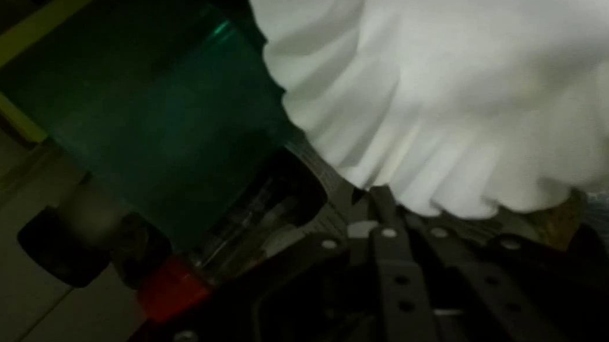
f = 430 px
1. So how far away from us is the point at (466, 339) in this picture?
Close to 88 mm.
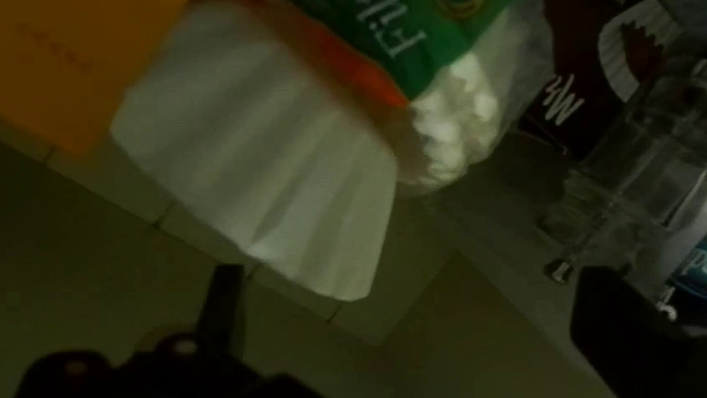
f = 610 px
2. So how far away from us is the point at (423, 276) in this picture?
Close to 508 mm.
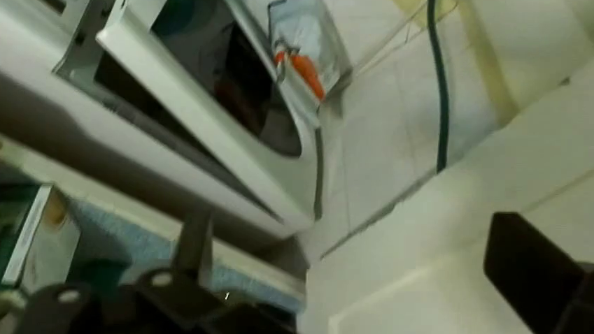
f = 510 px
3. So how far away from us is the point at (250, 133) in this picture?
Close to 610 mm.
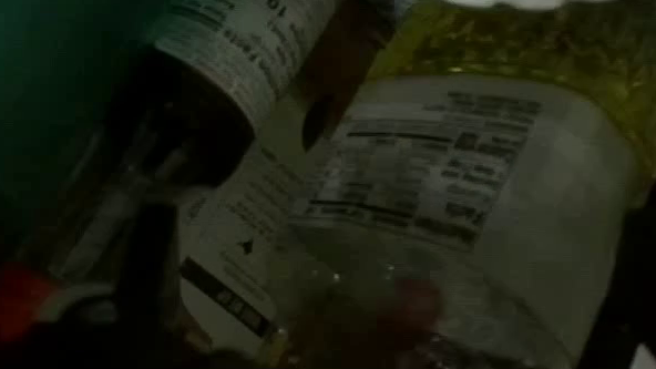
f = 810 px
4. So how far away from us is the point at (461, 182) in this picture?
Close to 204 mm.
